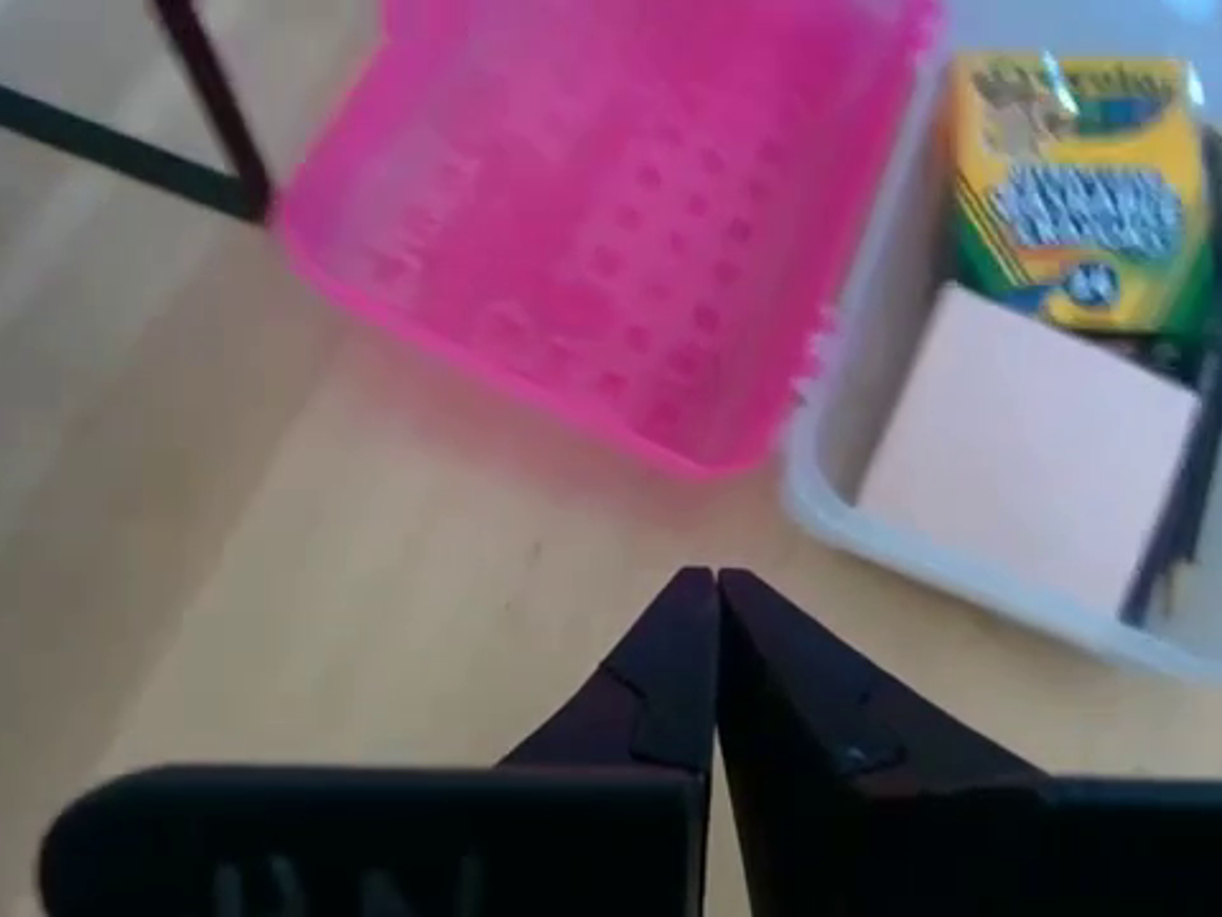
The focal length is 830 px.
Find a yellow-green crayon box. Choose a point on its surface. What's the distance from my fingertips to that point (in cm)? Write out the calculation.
Where the fingertips would meet: pixel (715, 611), depth ≈ 11.0 cm
Yellow-green crayon box: pixel (1080, 179), depth ≈ 24.4 cm
Ahead = object depth - fingertip depth = 24.4 - 11.0 = 13.4 cm
Right of the fingertips ≈ 12.2 cm
Down from the fingertips ≈ -10.5 cm
Straight-line distance = √(ahead² + right² + down²) = √(13.4² + 12.2² + (-10.5)²) = 20.9 cm
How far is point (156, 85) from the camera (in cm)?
24.6
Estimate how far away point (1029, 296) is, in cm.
23.4
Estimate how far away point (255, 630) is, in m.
0.204
